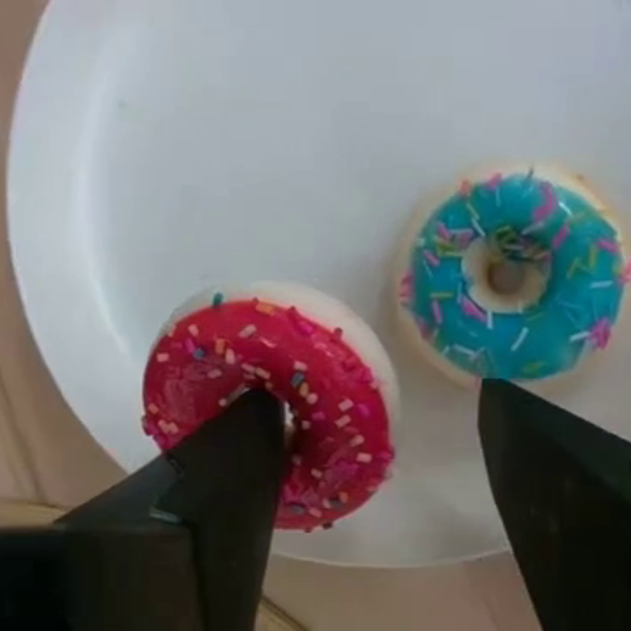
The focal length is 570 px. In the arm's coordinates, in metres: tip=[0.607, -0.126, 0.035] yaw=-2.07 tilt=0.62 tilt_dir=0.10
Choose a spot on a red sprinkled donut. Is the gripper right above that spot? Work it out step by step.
Red sprinkled donut: at (339, 397)
Spot straight below the gripper: (393, 409)
Gap right in the image ≈ -0.004 m
Gap up in the image ≈ 0.003 m
Image right, in the arm's axes = (cos(yaw), sin(yaw)) = (cos(-2.07), sin(-2.07)) = (-0.479, -0.878)
Image up, in the arm's axes = (-sin(yaw), cos(yaw)) = (0.878, -0.479)
Move = gap right × image right + gap up × image up = -0.004 × (-0.479, -0.878) + 0.003 × (0.878, -0.479) = (0.005, 0.002) m
Target = tip + move = (0.607, -0.126) + (0.005, 0.002) = (0.612, -0.124) m
Distance to move = √(0.005² + 0.002²) = 0.005 m
Lined up (within 0.02 m)? 0.005 < 0.02, so yes
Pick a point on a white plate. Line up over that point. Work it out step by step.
White plate: at (307, 123)
Spot straight below the gripper: (393, 409)
Gap right in the image ≈ -0.031 m
Gap up in the image ≈ 0.075 m
Image right, in the arm's axes = (cos(yaw), sin(yaw)) = (cos(-2.07), sin(-2.07)) = (-0.479, -0.878)
Image up, in the arm's axes = (-sin(yaw), cos(yaw)) = (0.878, -0.479)
Move = gap right × image right + gap up × image up = -0.031 × (-0.479, -0.878) + 0.075 × (0.878, -0.479) = (0.081, -0.009) m
Target = tip + move = (0.607, -0.126) + (0.081, -0.009) = (0.688, -0.135) m
Distance to move = √(0.081² + (-0.009)²) = 0.081 m
Already lined up (within 0.02 m)? 0.081 ≥ 0.02, so no
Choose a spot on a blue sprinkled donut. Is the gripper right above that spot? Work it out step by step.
Blue sprinkled donut: at (516, 270)
Spot straight below the gripper: (393, 409)
Gap right in the image ≈ 0.022 m
Gap up in the image ≈ 0.029 m
Image right, in the arm's axes = (cos(yaw), sin(yaw)) = (cos(-2.07), sin(-2.07)) = (-0.479, -0.878)
Image up, in the arm's axes = (-sin(yaw), cos(yaw)) = (0.878, -0.479)
Move = gap right × image right + gap up × image up = 0.022 × (-0.479, -0.878) + 0.029 × (0.878, -0.479) = (0.015, -0.033) m
Target = tip + move = (0.607, -0.126) + (0.015, -0.033) = (0.622, -0.159) m
Distance to move = √(0.015² + (-0.033)²) = 0.036 m
Lined up (within 0.02 m)? 0.036 ≥ 0.02, so no
